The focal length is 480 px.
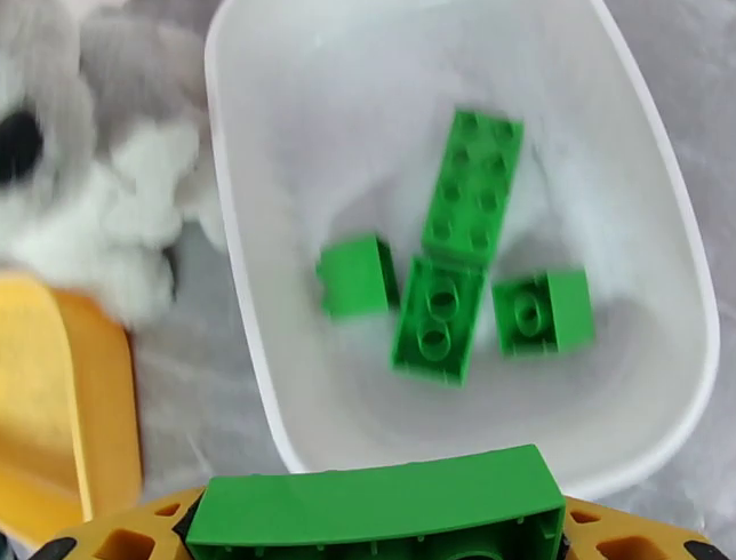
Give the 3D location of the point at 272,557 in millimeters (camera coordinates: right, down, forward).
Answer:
(-15, 44, 66)

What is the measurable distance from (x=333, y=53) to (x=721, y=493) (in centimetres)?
30.9

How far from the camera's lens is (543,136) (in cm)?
20.8

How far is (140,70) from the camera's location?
15.5 cm

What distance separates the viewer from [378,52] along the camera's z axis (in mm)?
227

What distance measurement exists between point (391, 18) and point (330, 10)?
3.2cm

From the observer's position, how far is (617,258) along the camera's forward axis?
0.195 meters

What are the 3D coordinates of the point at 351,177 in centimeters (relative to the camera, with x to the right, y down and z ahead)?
(-0.8, -4.8, 22.6)

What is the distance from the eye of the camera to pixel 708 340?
0.428ft

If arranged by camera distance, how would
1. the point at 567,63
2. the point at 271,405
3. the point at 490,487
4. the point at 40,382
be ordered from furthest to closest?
the point at 40,382, the point at 567,63, the point at 271,405, the point at 490,487

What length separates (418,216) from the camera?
0.219 m

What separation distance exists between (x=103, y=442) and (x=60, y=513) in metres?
0.102

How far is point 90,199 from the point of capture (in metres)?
0.152

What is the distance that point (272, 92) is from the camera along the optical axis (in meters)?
0.222

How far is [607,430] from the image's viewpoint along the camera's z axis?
16.8 cm

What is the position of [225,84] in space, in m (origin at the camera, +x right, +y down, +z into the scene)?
(-0.059, -0.081, 0.181)

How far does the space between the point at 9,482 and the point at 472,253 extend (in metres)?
0.365

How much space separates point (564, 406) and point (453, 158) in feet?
0.392

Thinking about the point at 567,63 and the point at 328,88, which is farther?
the point at 328,88

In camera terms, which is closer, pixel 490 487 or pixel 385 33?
pixel 490 487

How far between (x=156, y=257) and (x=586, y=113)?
8.70 inches

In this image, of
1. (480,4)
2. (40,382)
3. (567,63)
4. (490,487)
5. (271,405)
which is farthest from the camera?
(40,382)
